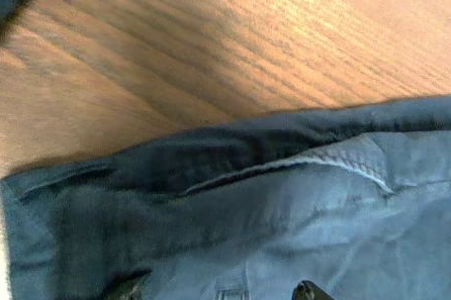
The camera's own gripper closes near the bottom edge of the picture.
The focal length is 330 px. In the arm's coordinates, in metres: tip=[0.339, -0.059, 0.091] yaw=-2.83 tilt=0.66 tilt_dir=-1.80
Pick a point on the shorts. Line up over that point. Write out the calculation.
Shorts: at (419, 222)
Spot straight below the gripper: (152, 257)
Error right in the image ≈ 0.214 m
Error up in the image ≈ 0.021 m
Image right, in the arm's axes = (cos(yaw), sin(yaw)) = (cos(-2.83), sin(-2.83)) = (-0.952, -0.307)
Image up, in the arm's axes = (-sin(yaw), cos(yaw)) = (0.307, -0.952)
Move = error right × image right + error up × image up = 0.214 × (-0.952, -0.307) + 0.021 × (0.307, -0.952) = (-0.197, -0.086) m
Target = tip + move = (0.339, -0.059) + (-0.197, -0.086) = (0.142, -0.145) m
Distance to move = √((-0.197)² + (-0.086)²) = 0.215 m
Lined up before moving (within 0.02 m)? 0.215 ≥ 0.02, so no
